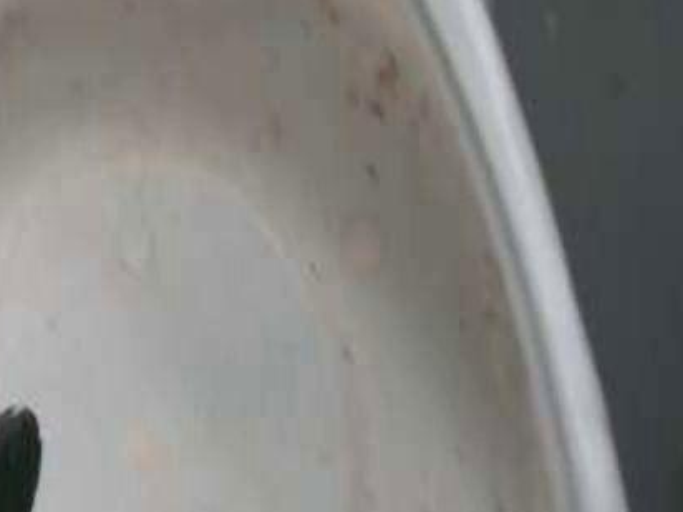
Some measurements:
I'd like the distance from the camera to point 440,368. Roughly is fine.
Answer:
177 mm
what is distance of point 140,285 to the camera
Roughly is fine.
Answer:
199 mm
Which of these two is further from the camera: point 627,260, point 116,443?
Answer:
Point 116,443
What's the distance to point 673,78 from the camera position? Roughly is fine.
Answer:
160 mm
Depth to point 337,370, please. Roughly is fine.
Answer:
186 mm
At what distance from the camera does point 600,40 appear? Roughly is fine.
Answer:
165 mm
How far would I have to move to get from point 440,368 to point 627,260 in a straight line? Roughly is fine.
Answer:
42 mm
